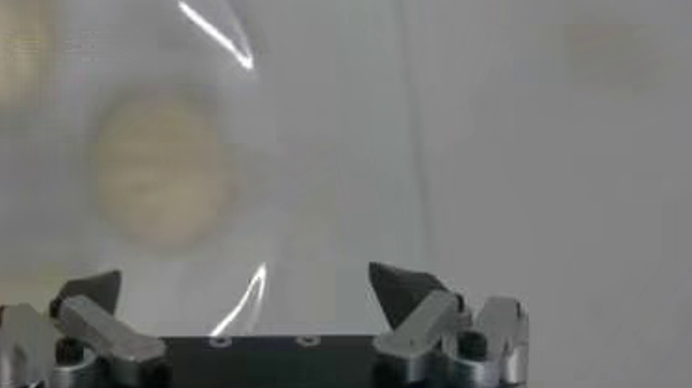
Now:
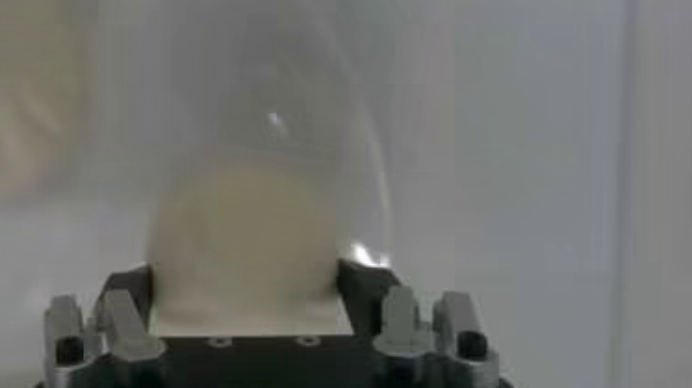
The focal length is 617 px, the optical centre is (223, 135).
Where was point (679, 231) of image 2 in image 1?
[523, 111]
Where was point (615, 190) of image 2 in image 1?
[476, 93]
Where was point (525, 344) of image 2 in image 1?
[433, 216]
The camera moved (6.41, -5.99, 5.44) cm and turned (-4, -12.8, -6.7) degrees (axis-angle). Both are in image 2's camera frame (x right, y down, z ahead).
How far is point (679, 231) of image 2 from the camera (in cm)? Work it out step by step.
Match in image 1: (523, 111)
Lens distortion: small
Without the rotation = (523, 111) rotated by (4, 12.8, 6.7) degrees = (723, 110)
Shift in y = 110 - 231 = -121 px
Pixels from centre = 110 - 135 = -25 px
Depth = (focal length * move down - pixels from centre * move ahead) / shift = (617 * (-5.99) - (-25) * 5.44) / (-121) = (-3695.83 - (-136)) / (-121) = -3559.83 / (-121) = 29.4 cm
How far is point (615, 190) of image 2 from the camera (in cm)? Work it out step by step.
Match in image 1: (476, 93)
Lens distortion: small
Without the rotation = (476, 93) rotated by (4, 12.8, 6.7) degrees = (665, 84)
Shift in y = 84 - 190 = -106 px
Pixels from centre = 84 - 135 = -51 px
Depth = (focal length * move down - pixels from centre * move ahead) / shift = (617 * (-5.99) - (-51) * 5.44) / (-106) = (-3695.83 - (-277.44)) / (-106) = -3418.39 / (-106) = 32.2 cm
